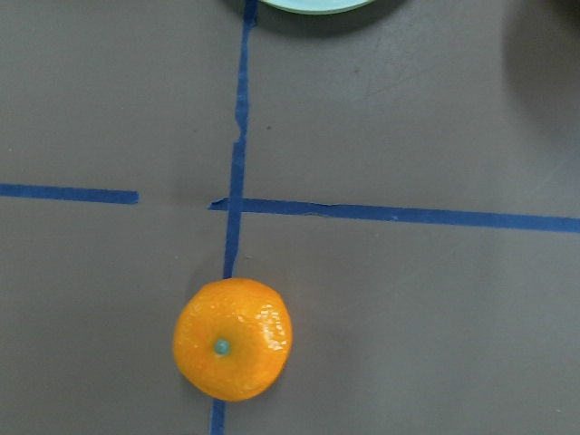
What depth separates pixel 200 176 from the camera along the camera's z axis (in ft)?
1.005

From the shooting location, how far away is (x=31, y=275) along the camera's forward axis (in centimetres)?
31.2

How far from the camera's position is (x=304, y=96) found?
303 millimetres

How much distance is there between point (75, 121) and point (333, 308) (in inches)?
9.33

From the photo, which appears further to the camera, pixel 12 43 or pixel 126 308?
pixel 12 43

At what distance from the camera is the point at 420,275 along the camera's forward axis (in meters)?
0.289

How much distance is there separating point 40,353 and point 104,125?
0.175 metres

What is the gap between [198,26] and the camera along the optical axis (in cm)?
31.4

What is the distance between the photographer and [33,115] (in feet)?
1.051

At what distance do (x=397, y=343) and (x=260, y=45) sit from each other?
234 millimetres

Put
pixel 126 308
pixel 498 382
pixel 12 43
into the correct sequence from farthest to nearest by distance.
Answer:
1. pixel 12 43
2. pixel 126 308
3. pixel 498 382

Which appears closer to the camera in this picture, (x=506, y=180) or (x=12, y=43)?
(x=506, y=180)

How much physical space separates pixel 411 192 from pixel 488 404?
0.151 metres

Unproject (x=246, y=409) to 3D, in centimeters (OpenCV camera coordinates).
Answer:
(-3.1, 13.4, 29.2)

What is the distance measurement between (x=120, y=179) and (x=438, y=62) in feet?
0.805

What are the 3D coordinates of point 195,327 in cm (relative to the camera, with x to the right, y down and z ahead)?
(-5.6, 6.5, 24.4)

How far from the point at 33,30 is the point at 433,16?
304 mm

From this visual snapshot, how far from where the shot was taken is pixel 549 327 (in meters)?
0.280

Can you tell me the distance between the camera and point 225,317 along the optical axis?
24.3 cm

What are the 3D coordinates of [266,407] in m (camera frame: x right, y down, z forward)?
(-0.017, 0.133, 0.290)

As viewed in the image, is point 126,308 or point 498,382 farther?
point 126,308

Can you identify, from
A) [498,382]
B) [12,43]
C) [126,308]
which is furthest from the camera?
[12,43]

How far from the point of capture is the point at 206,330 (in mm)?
242
